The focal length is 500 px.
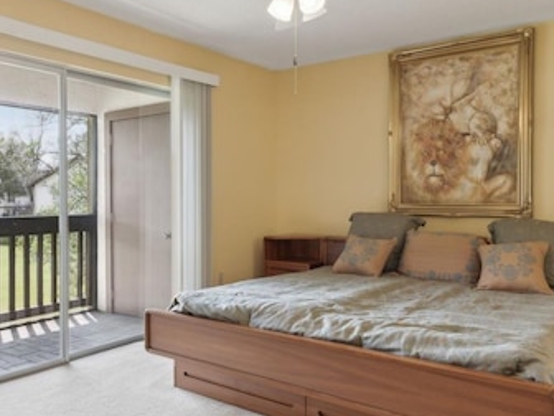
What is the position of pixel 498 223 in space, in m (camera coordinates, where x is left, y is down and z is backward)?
(-1.62, 0.11, -3.85)

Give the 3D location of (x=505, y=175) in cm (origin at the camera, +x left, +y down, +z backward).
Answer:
(-175, -25, -403)

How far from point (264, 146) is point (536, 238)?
8.39 feet

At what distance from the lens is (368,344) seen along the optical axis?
7.56ft

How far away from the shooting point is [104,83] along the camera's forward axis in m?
3.66

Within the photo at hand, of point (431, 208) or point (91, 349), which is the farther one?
point (431, 208)

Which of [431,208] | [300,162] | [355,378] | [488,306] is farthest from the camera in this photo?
[300,162]

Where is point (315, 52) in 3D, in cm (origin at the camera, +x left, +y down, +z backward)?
(-34, -144, -462)

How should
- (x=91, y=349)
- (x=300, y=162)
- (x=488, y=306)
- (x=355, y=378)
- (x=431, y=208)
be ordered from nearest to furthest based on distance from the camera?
(x=355, y=378) → (x=488, y=306) → (x=91, y=349) → (x=431, y=208) → (x=300, y=162)

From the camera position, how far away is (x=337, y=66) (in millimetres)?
4848

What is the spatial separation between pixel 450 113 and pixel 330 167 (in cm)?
121

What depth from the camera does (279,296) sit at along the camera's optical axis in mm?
2973

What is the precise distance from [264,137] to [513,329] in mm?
3206

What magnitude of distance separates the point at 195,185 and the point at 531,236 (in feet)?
8.35

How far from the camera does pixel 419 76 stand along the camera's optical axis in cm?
435

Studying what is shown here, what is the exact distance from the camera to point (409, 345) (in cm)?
221

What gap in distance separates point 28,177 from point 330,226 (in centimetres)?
275

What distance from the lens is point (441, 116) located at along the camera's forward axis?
14.0ft

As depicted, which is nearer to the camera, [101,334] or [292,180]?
[101,334]

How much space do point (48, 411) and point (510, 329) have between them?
2354 millimetres

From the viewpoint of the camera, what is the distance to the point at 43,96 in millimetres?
3368

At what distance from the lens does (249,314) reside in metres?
2.71
